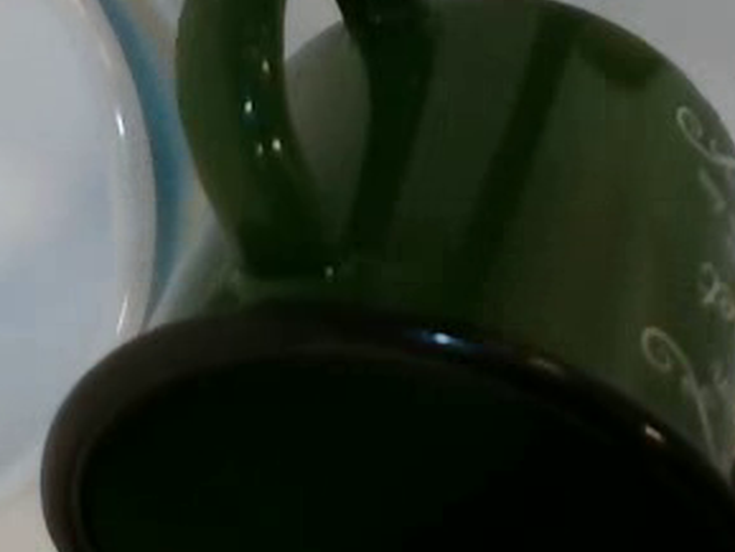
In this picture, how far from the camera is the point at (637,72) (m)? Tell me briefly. The point at (637,72) has a depth from the camera of 0.194 meters.
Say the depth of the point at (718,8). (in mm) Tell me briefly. The distance from the camera to the point at (718,8) is 315 millimeters.
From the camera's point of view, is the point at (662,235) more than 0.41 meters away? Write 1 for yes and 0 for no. 0
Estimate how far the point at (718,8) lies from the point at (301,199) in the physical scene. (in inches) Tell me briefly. The distance from the point at (301,199) to the point at (718,8) is 7.6 inches.
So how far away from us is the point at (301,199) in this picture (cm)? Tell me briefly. From where the picture was taken, the point at (301,199) is about 14.5 centimeters away.
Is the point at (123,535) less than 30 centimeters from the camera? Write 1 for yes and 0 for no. 1
